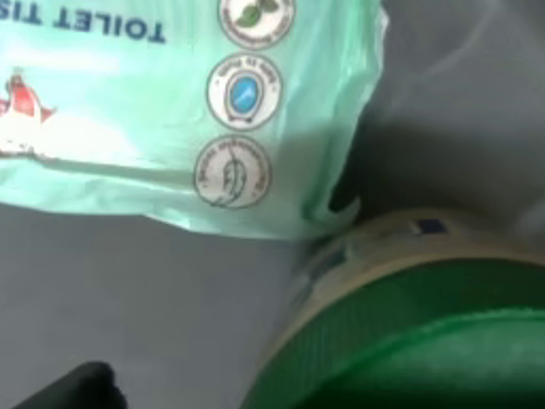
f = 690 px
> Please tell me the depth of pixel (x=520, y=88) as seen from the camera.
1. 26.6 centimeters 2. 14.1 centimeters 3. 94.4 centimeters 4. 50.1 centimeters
2. 14.1 centimeters
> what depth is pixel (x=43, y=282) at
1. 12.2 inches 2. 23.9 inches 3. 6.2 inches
3. 6.2 inches
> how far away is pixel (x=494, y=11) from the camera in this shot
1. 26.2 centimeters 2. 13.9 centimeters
2. 13.9 centimeters
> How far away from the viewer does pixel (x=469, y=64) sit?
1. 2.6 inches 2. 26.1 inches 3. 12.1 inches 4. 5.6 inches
4. 5.6 inches
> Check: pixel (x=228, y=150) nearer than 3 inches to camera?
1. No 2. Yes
1. No
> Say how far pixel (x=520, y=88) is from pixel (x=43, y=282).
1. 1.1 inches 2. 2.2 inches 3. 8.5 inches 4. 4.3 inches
4. 4.3 inches
